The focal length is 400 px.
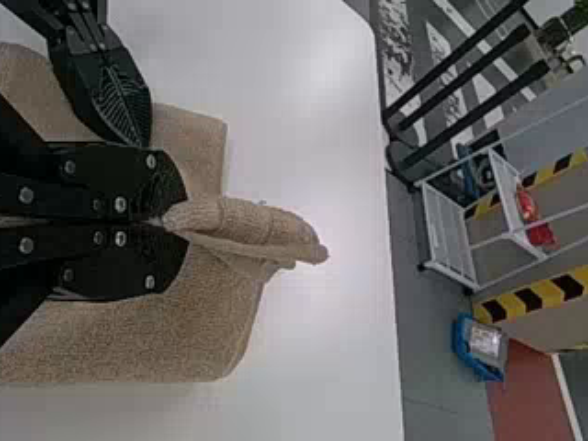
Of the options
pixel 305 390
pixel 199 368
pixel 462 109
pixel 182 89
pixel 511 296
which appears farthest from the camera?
pixel 462 109

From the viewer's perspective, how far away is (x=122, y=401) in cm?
26.1

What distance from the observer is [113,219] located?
0.568ft

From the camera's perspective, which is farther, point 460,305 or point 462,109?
point 462,109

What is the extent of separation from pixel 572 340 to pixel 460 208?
97.2cm

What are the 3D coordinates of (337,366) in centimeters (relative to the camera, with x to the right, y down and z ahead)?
(4.1, 13.7, 37.3)

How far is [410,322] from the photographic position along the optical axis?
1.736m

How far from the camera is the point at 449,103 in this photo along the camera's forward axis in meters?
3.287

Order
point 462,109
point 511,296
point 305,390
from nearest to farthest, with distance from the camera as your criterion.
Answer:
point 305,390, point 511,296, point 462,109

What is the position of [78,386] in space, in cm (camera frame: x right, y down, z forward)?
(-13.1, 10.2, 25.3)

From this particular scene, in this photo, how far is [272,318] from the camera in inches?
14.13

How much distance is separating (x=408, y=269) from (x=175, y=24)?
5.470 ft

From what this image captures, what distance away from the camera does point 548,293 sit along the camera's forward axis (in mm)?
1807

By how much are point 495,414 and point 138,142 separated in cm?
211.0

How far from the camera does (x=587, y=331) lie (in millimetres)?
2032

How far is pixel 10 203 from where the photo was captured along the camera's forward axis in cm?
12.9

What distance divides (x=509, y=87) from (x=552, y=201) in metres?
0.624

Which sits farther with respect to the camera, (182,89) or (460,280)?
(460,280)

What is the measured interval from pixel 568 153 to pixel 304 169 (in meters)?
2.110

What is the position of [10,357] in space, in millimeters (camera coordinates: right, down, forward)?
(-154, 75, 229)

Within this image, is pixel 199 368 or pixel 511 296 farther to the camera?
pixel 511 296

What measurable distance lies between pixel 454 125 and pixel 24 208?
223.1 cm

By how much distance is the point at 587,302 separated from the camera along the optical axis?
176.7 cm
